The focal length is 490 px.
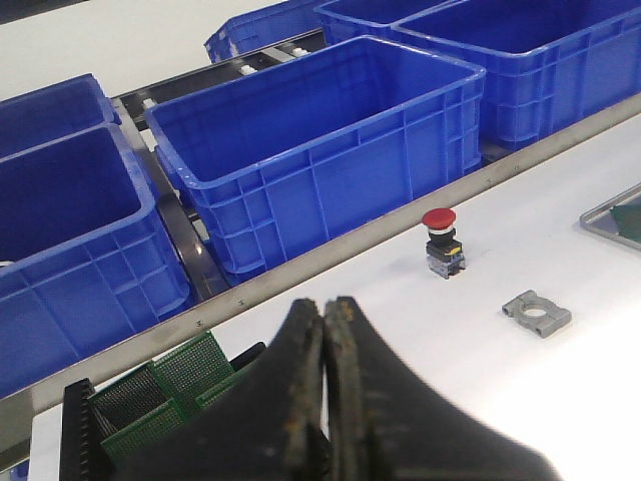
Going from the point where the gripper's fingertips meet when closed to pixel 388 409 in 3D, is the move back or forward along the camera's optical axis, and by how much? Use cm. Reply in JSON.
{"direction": "back", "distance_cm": 4.8}

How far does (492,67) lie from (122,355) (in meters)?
0.623

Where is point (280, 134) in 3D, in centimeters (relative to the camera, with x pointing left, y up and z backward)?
(7.0, 14.8, -85.7)

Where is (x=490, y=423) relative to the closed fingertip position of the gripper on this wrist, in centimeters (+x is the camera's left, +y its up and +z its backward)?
(-13.9, -13.4, -29.3)

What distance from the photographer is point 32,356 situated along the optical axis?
53.3cm

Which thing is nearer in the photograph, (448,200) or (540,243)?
(540,243)

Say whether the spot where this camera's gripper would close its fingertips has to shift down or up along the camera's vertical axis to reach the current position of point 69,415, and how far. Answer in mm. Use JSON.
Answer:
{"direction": "down", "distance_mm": 124}

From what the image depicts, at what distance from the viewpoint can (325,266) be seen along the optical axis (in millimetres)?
660

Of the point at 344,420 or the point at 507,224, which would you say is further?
the point at 507,224

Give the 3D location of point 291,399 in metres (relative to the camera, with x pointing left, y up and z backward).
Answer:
(0.004, -0.025, -0.070)

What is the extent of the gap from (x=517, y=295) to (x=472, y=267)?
70 millimetres

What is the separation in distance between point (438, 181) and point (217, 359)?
1.359 feet

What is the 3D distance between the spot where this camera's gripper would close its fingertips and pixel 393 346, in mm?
412

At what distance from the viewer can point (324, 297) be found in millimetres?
609

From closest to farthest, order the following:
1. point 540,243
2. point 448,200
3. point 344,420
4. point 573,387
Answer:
point 344,420 < point 573,387 < point 540,243 < point 448,200

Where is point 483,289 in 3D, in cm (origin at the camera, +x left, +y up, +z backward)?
(-18.1, -7.7, -55.2)

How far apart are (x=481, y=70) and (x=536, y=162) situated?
19.4 cm

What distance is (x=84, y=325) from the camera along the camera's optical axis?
1.796 ft

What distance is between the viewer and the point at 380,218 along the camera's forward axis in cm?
67.4

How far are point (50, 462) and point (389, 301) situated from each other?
1.251 ft

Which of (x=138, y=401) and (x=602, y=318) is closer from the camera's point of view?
(x=138, y=401)

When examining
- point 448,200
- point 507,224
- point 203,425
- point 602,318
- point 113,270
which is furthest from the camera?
point 448,200

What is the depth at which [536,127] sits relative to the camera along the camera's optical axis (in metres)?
0.751

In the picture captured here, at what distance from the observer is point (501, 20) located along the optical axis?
0.970 metres

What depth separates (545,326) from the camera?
18.53 inches

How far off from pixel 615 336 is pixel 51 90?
977mm

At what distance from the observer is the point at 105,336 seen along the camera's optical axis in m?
0.568
